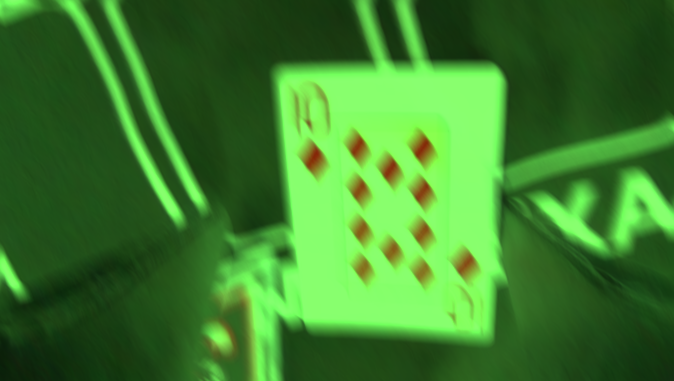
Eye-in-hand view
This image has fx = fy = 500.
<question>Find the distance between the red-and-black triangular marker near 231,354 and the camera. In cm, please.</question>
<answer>~17.7 cm</answer>
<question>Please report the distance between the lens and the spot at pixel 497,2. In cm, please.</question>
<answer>~12.9 cm</answer>
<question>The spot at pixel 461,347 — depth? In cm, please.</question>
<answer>~17.5 cm</answer>
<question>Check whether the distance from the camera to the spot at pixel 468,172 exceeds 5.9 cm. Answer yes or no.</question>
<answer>Yes</answer>
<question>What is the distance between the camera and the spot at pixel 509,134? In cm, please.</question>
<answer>~14.2 cm</answer>
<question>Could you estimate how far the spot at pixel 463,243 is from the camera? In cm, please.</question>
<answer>~15.0 cm</answer>
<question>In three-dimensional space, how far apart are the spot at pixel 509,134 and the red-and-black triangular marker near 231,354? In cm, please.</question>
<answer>~11.8 cm</answer>
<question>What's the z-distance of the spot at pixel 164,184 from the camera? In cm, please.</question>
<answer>~16.3 cm</answer>
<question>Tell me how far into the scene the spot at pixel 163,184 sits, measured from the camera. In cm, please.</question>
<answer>~16.3 cm</answer>
